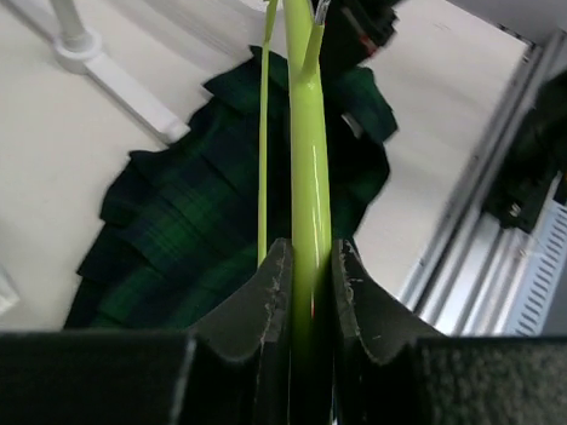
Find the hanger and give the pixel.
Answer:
(313, 190)

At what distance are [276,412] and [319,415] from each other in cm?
3.2

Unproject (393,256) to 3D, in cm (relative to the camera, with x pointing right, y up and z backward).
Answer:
(12.5, -4.9, -54.3)

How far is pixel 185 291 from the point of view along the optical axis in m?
0.444

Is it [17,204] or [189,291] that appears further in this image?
[17,204]

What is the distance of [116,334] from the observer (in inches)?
1.47

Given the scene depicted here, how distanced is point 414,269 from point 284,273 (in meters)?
0.454

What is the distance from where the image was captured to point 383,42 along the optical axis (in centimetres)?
41.8

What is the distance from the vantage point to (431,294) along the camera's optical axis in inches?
20.78

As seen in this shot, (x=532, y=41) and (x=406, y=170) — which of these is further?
(x=532, y=41)

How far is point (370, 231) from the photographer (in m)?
0.551

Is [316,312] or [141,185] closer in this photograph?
[316,312]

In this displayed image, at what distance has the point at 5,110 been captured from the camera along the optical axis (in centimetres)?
56.7

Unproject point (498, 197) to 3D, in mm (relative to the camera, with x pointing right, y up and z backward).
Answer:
(270, 19, -583)

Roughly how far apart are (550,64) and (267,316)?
797 millimetres

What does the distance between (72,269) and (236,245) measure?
0.166 metres

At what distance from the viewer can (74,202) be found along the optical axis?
52.4cm

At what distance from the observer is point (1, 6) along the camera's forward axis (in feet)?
2.093
